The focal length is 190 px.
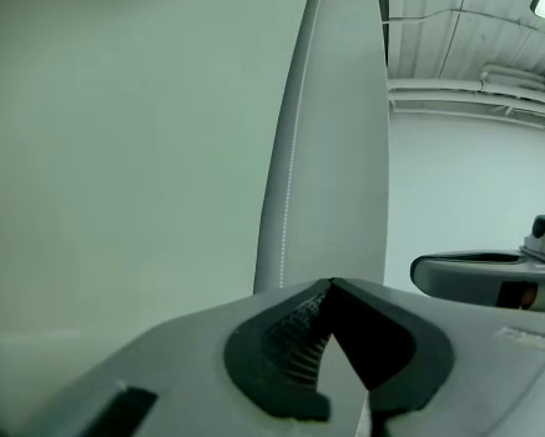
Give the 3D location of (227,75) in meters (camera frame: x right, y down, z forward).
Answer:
(-0.061, -0.161, 0.186)

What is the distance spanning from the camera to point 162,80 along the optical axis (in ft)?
0.409

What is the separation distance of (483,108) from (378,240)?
2208 millimetres

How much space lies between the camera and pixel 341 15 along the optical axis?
277 mm

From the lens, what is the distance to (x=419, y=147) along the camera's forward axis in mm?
1296

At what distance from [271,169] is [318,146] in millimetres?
91

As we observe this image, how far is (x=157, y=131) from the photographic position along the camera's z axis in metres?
0.137

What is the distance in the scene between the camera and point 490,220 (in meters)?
0.956

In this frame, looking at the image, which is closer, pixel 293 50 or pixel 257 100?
pixel 257 100

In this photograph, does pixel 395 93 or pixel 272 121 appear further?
pixel 395 93

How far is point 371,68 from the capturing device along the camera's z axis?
0.248 meters

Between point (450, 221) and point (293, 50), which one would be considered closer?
point (293, 50)

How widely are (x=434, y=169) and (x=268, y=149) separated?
173.7cm

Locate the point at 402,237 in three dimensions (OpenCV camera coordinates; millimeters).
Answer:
(1080, 198, 1356)

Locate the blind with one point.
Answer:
(109, 121)

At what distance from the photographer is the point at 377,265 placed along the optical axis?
0.777 ft

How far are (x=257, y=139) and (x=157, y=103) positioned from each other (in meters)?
0.156

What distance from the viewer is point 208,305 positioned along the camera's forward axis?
218 millimetres
